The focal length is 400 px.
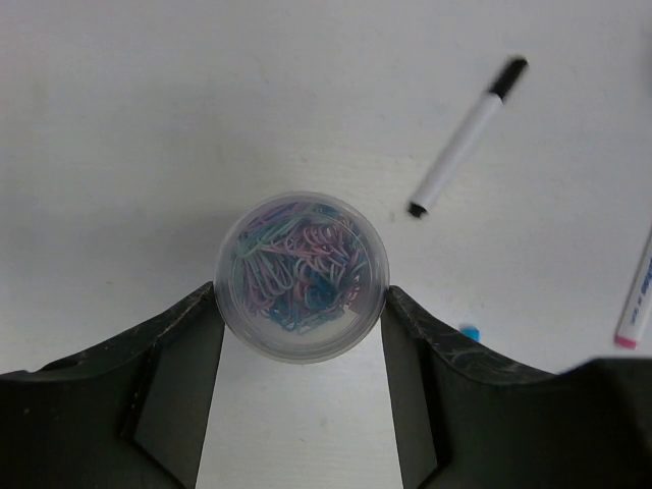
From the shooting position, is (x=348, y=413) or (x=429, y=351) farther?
(x=348, y=413)

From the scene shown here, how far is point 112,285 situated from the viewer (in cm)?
26.5

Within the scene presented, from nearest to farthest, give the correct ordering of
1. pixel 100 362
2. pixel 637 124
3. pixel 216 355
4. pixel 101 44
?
pixel 100 362
pixel 216 355
pixel 101 44
pixel 637 124

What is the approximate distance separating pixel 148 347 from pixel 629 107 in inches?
13.06

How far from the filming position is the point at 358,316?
14.9 cm

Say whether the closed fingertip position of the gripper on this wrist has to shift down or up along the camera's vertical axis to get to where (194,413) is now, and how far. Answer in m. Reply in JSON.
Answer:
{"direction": "down", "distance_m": 0.019}

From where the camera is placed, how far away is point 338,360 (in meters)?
0.276

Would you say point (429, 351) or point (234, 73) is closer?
point (429, 351)

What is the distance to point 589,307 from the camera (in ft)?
0.924

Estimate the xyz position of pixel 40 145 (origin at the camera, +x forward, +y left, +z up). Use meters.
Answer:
(0.255, 0.179, 0.067)

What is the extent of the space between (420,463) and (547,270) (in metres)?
0.254

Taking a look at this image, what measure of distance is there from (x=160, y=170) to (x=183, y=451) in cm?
21.6

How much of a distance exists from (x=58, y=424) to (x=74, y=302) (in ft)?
0.836

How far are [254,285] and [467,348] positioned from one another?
80 millimetres

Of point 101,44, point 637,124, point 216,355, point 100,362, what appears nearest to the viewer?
point 100,362

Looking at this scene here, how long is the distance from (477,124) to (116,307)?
27.0 cm

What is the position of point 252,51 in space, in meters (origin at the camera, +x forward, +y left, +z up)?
(0.256, 0.043, 0.127)

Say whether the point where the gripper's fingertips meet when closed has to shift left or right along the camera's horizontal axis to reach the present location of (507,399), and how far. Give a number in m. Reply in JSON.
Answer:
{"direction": "right", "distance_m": 0.024}

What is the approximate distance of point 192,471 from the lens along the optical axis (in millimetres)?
84

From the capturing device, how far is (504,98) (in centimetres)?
26.1

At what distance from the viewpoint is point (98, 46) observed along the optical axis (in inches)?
9.89

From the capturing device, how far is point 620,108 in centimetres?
27.0

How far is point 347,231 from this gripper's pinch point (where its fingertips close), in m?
0.029

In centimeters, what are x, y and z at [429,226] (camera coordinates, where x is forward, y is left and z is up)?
(27.1, -7.5, 1.5)

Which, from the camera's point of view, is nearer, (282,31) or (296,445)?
(282,31)

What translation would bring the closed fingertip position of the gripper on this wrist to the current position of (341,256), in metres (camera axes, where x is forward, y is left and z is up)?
(0.000, -0.014, 0.014)

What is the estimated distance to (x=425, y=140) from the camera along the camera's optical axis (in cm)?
26.6
